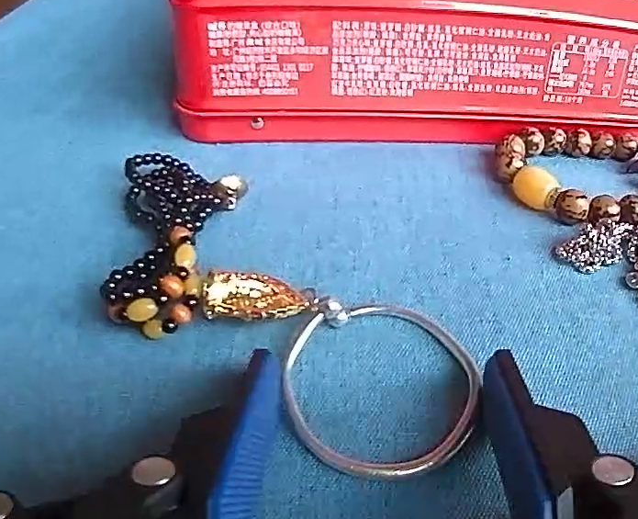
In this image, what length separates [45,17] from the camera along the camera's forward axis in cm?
35.7

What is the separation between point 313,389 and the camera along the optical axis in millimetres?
127

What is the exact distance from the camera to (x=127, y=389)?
12.6 centimetres

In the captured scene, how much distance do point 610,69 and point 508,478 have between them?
0.548ft

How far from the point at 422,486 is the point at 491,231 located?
88 mm

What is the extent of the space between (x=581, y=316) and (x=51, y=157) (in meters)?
0.197

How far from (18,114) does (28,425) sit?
176 mm

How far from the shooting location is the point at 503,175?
184 mm

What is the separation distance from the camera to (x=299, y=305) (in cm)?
14.3

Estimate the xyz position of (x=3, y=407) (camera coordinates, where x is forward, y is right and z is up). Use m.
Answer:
(0.120, -0.078, -0.037)

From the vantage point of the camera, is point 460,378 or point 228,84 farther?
point 228,84

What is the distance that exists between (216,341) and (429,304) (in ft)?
0.183

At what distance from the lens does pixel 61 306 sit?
146 millimetres

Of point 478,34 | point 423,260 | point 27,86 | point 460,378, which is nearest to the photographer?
point 460,378

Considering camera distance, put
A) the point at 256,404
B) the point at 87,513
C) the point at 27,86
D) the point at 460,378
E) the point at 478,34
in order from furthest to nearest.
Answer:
1. the point at 27,86
2. the point at 478,34
3. the point at 460,378
4. the point at 256,404
5. the point at 87,513

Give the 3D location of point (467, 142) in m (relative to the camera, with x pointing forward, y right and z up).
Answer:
(0.209, 0.057, 0.045)

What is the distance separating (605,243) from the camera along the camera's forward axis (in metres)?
0.153

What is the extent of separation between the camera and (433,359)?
0.133m

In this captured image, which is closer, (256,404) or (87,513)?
(87,513)

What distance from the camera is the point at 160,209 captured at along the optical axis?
16.2cm

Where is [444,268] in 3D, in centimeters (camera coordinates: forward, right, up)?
(15.6, 3.5, -0.3)

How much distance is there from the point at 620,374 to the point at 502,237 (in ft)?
0.191

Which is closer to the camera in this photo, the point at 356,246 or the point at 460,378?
the point at 460,378
